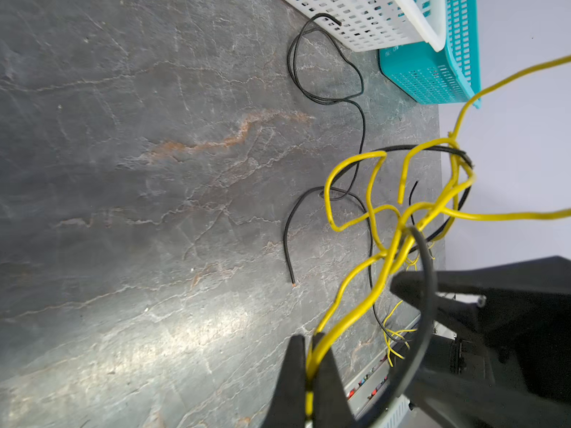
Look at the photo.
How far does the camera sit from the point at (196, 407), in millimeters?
180 millimeters
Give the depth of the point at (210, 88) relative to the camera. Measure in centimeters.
19.2 centimeters
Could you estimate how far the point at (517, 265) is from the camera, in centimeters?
10.8 centimeters
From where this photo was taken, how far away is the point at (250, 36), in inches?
8.6 inches
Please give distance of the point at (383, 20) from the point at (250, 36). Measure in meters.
0.138 meters
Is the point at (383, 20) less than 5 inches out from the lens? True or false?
False
